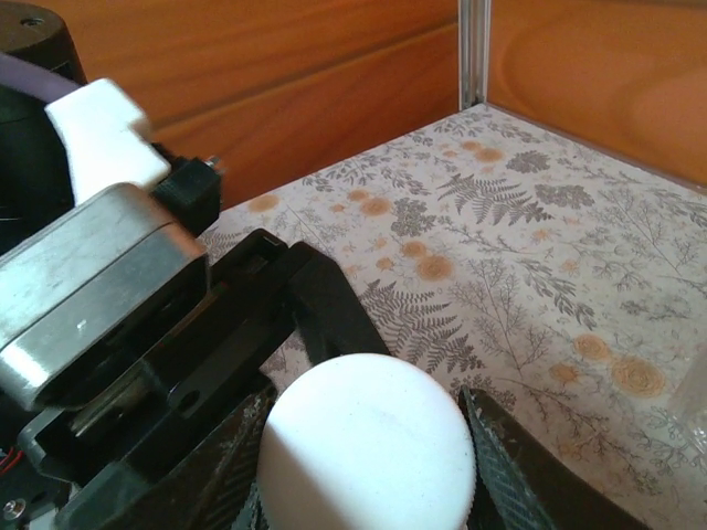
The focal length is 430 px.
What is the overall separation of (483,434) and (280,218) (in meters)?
0.557

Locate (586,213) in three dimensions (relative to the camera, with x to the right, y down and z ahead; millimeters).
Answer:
(274, -66, 507)

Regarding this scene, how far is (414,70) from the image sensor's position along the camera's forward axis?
2.472ft

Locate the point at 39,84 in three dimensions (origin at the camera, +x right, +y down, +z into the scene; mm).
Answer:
(-91, -53, 122)

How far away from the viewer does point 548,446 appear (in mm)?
321

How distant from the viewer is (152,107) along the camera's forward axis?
22.95 inches

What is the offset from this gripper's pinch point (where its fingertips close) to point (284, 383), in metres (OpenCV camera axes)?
(-0.068, 0.075, 0.306)

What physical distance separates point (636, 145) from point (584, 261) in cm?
26.0

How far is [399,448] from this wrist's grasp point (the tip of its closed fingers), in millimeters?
18

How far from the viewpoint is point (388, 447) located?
79mm

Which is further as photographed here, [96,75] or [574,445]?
[96,75]

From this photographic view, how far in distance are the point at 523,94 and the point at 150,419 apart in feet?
2.550

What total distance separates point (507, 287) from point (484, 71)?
20.38 inches

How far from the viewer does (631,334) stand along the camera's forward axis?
1.244 ft

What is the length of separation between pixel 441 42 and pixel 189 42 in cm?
42.6

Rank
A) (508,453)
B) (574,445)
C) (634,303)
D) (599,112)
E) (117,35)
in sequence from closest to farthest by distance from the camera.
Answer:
1. (508,453)
2. (574,445)
3. (634,303)
4. (117,35)
5. (599,112)

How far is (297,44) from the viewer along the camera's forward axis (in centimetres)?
63.3

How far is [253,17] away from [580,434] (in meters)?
0.622

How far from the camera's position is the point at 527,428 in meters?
0.334

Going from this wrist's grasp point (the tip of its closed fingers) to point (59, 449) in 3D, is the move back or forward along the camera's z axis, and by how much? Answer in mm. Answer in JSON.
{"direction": "forward", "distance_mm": 24}

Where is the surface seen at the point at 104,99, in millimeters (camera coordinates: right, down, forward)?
(-58, -39, 99)

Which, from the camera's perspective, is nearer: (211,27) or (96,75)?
(96,75)

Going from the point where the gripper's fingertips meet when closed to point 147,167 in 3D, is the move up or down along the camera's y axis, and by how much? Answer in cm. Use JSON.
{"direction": "up", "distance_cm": 5.3}

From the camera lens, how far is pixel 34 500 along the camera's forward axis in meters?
0.343

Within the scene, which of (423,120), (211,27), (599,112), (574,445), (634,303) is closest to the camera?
(574,445)

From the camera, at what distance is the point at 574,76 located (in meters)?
0.632

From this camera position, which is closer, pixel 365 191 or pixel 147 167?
pixel 147 167
